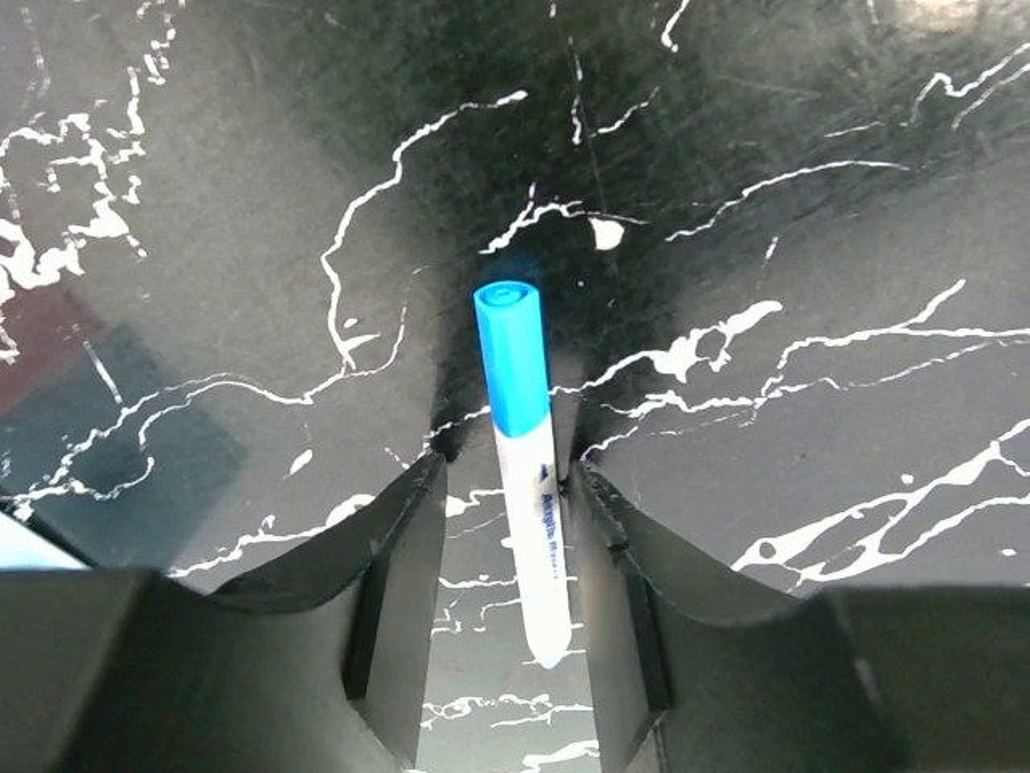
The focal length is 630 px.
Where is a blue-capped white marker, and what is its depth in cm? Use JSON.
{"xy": [509, 321], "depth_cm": 11.6}
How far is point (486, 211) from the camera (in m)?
0.114
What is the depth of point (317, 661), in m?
0.055
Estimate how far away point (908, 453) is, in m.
0.138
